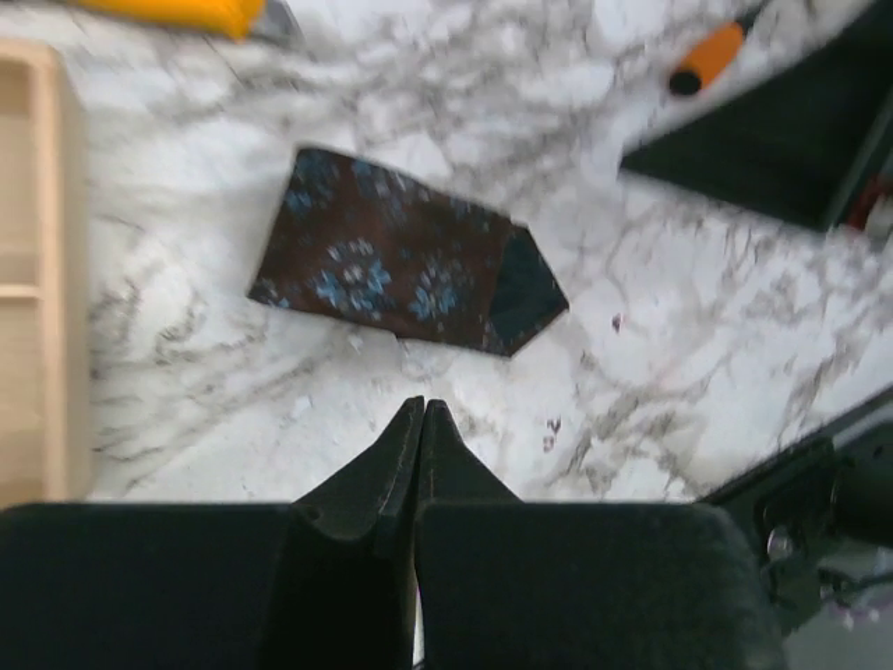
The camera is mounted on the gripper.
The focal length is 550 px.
How wide is the looped fabric, so I know how far to open the claw? 0.063 m
Range to the wooden compartment box? 0.177 m
What's the distance from my viewpoint to the orange-handled screwdriver @ (717, 49)? 0.360 m
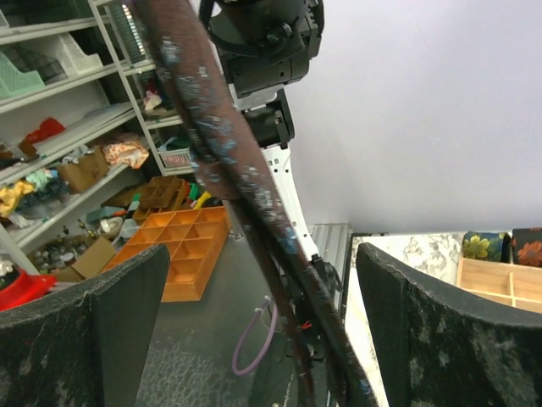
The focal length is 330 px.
How wide is the fabric @ (484, 246), so I know how far to open the claw? 0.051 m
Range to the wooden divided tray @ (195, 235)? 0.899 m
What's the distance from my viewpoint to the fabric @ (484, 246)? 0.573 m
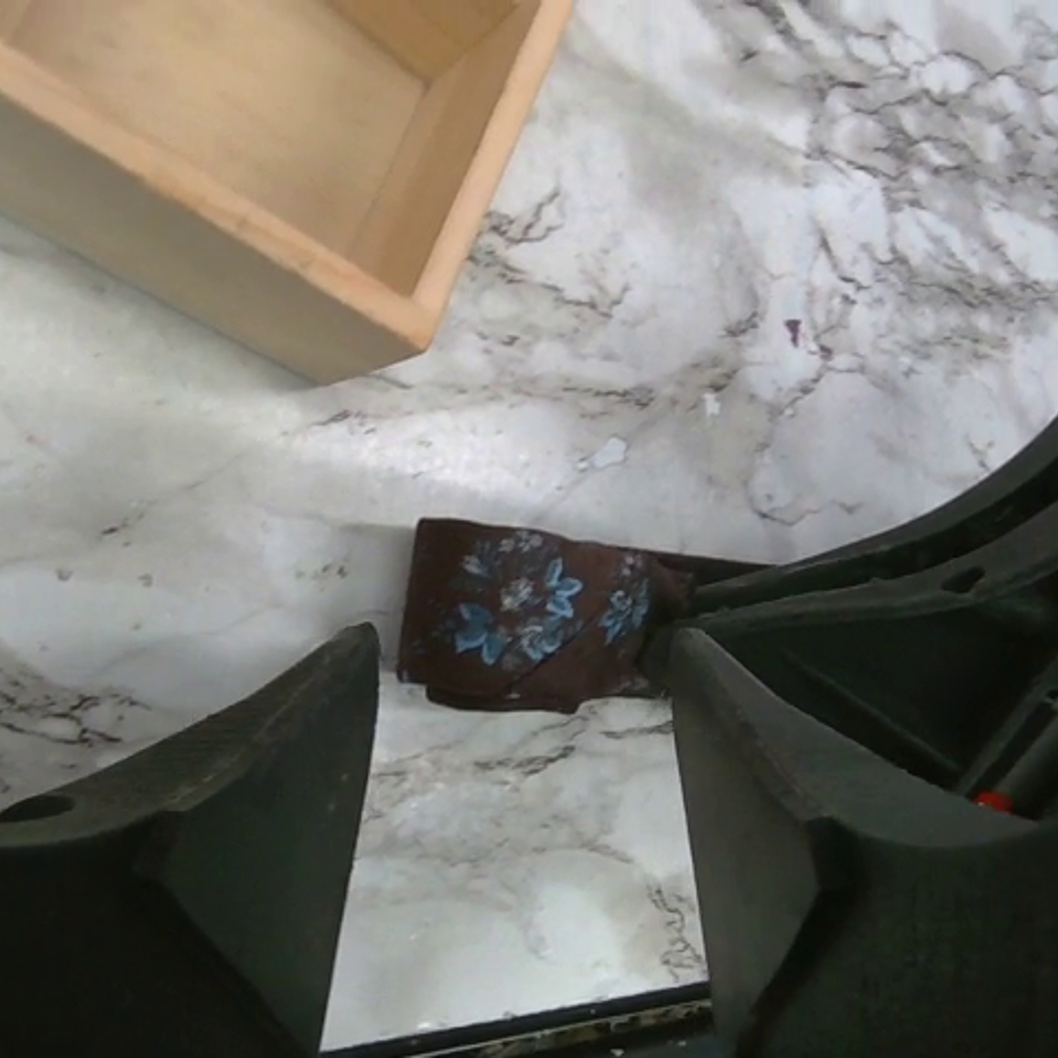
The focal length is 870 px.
Range to the fabric? 0.176 m
What's the distance from my viewpoint to the wooden tray? 0.184 m
